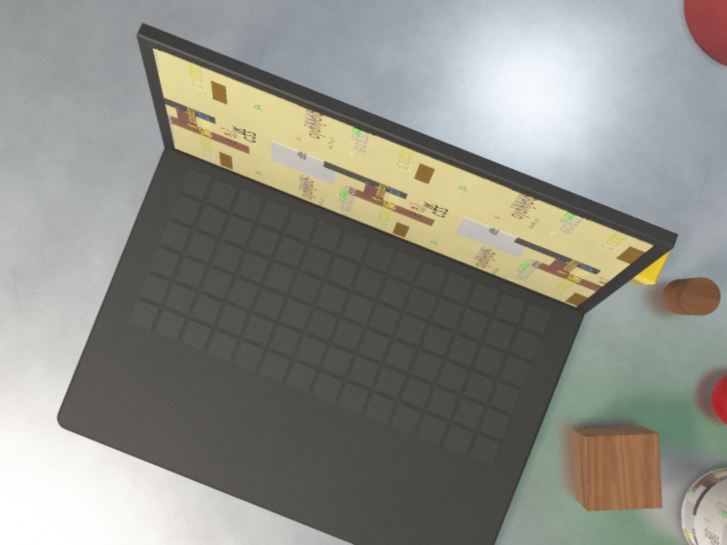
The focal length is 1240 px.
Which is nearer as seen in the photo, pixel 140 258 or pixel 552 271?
pixel 552 271

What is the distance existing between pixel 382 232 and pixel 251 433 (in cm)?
16.2

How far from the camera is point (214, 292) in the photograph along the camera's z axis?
838mm

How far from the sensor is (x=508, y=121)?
0.854 meters

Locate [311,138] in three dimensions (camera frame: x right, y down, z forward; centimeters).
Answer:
(-3.0, -7.7, 71.0)

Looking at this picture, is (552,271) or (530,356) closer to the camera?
(552,271)

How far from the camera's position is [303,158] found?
750 millimetres

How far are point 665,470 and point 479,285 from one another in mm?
180

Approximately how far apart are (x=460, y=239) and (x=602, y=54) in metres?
0.179

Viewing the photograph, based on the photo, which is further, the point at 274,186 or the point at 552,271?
the point at 274,186

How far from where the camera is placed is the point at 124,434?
32.94 inches

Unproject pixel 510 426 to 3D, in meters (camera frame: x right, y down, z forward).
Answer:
(0.099, 0.104, 0.836)

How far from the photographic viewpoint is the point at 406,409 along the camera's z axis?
32.90 inches

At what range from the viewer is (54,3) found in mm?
856

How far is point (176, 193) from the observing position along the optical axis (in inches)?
33.10

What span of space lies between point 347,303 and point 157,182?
15.3 centimetres

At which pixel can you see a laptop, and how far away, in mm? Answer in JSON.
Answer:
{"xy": [339, 309], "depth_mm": 838}

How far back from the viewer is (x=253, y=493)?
83.5 cm

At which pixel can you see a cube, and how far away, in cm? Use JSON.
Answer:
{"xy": [617, 468], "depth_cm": 80.0}
